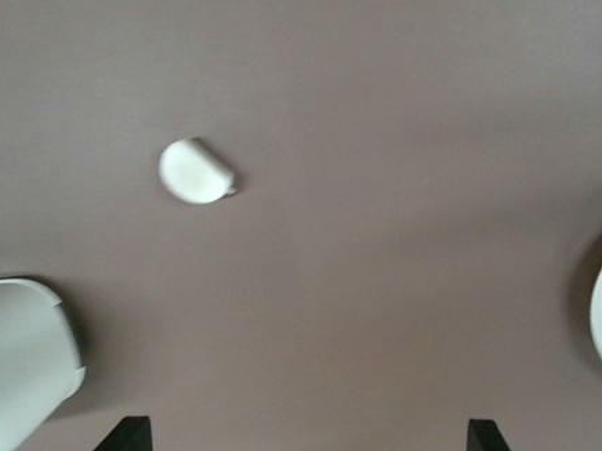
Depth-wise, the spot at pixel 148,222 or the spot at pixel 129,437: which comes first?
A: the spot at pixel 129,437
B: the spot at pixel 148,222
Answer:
A
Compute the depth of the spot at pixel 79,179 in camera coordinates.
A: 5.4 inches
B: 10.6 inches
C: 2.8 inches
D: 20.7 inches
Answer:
D
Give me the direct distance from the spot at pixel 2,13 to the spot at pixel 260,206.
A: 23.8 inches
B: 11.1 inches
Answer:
B
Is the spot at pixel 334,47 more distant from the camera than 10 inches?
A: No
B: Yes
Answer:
B
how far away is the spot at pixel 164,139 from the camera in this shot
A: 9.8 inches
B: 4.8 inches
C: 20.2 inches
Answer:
C
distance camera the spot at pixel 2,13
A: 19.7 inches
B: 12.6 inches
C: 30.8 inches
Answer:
A
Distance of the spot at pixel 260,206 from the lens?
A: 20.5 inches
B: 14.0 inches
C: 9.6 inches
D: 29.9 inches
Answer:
A
